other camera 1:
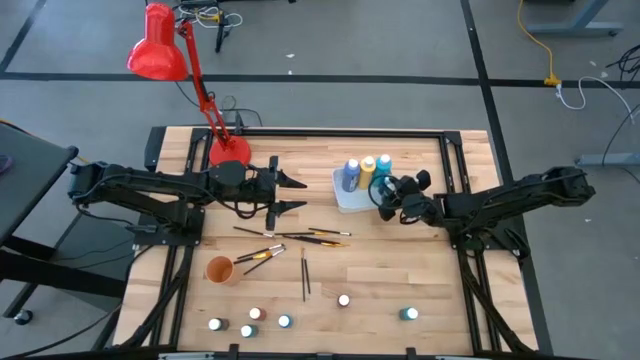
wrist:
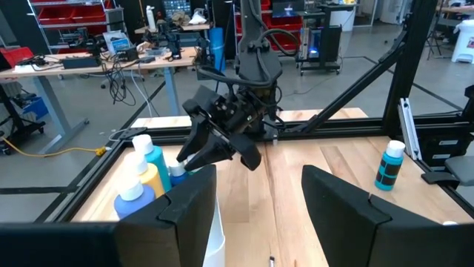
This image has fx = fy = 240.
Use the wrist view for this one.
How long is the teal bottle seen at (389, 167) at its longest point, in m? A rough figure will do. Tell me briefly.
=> Measured end to end, the teal bottle seen at (389, 167) is approximately 0.10 meters.
